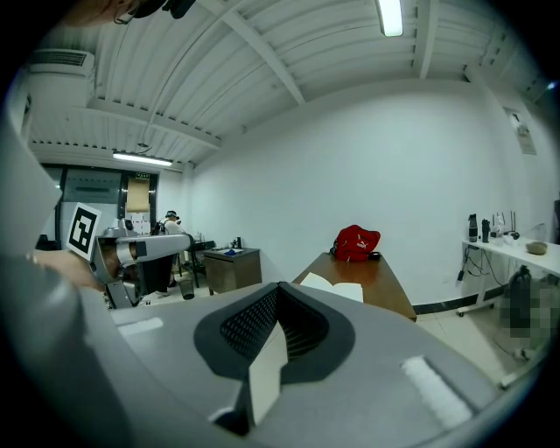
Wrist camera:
Prompt: Tell me the distance from the camera to the table at (372, 278).
Response: 2.1 feet

Prompt: Can you tell how far pixel (345, 163) is from the camera?
Response: 4.1 feet

Prompt: Looking at this photo, what's the depth of pixel (240, 279)?
Response: 5.1 feet

Prompt: Which is closer: pixel (222, 255), pixel (244, 215)?
Response: pixel (222, 255)

Prompt: How far away from the viewer does pixel (295, 119) sit?
Response: 5.0 feet

Prompt: depth from camera for pixel (194, 121)
Response: 5.6 feet

